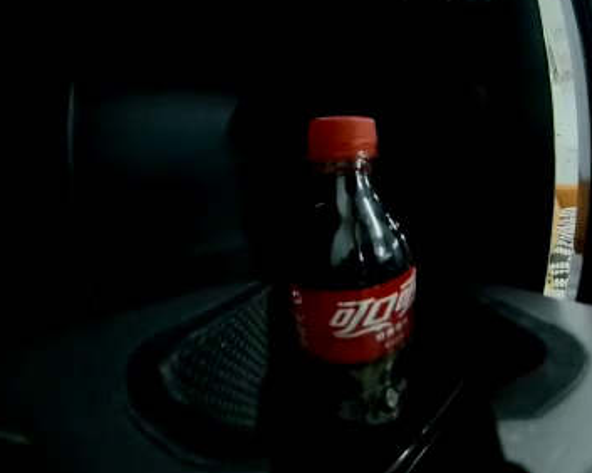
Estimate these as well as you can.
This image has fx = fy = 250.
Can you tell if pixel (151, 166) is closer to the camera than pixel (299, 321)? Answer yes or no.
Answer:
no
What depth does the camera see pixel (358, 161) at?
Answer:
roughly 8.8 cm
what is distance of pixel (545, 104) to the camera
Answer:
roughly 10.7 cm
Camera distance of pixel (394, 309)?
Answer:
roughly 8.6 cm
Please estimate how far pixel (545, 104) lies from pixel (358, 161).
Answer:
roughly 16.4 cm
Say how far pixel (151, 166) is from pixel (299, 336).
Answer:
roughly 24.4 cm
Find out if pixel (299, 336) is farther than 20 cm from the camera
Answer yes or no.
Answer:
no
